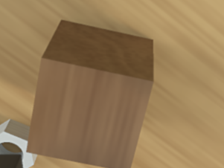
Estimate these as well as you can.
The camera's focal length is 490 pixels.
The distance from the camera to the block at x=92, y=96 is 6.3 inches.
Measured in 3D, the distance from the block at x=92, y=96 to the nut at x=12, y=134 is 2.2 inches.
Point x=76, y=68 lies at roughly 6.2 inches from the camera.
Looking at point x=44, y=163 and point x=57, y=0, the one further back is point x=44, y=163.
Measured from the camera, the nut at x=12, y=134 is 8.0 inches away.
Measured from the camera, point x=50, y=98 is 6.4 inches away.
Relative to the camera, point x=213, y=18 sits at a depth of 7.2 inches.
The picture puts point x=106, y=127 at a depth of 6.5 inches.
